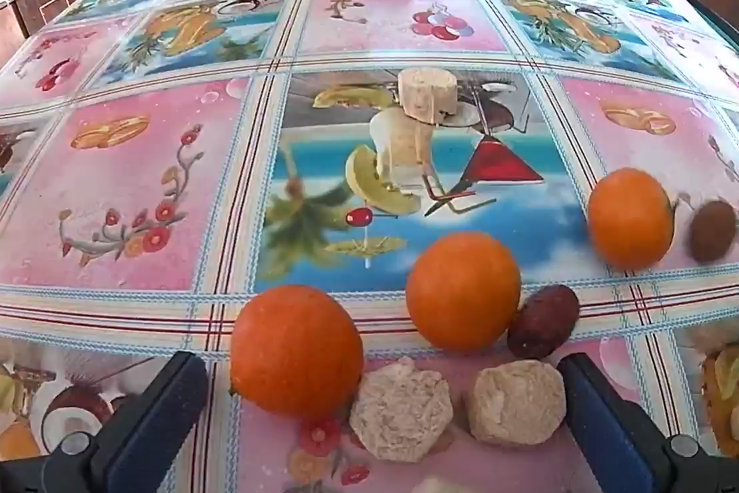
Is the list [the dark red date, the brown kiwi] already sorted by image x from smallest to largest, with x growing rightward?

Yes.

Sliding the camera sideways to get the brown kiwi out of the shot quickest, which way should it move, left or right?

Left.

Suppose a depth-based mist overlay is applied to the picture. Which of the beige chunk or the dark red date would be hidden less by the mist?

The dark red date.

Interpolating halfway from the dark red date toward the beige chunk, is the new point to the right or left of where you started?

Left.

